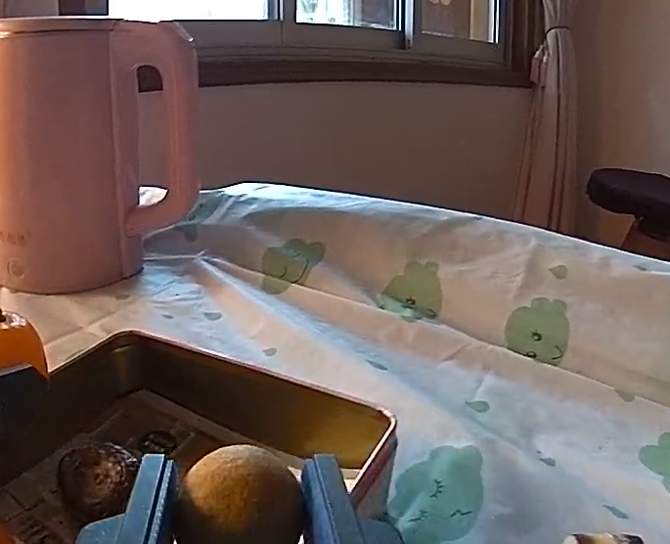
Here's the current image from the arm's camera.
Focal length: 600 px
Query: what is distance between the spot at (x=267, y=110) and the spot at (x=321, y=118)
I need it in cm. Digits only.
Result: 17.9
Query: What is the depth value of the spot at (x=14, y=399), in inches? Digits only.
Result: 5.6
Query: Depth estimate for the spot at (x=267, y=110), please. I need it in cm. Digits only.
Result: 141.8
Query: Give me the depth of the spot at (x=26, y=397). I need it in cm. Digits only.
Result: 14.8
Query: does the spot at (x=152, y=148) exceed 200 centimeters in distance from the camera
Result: No.
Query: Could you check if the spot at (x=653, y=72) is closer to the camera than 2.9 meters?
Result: Yes.
